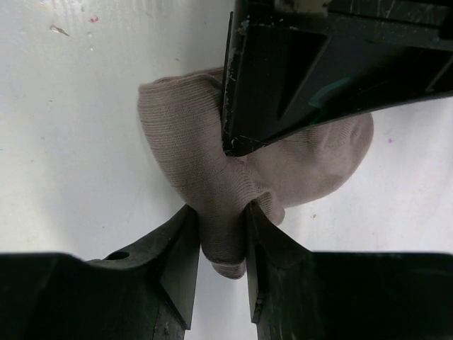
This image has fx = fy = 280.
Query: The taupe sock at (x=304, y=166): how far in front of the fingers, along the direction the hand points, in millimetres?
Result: 17 millimetres
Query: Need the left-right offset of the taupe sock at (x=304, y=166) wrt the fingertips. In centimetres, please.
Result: right 4.5 centimetres
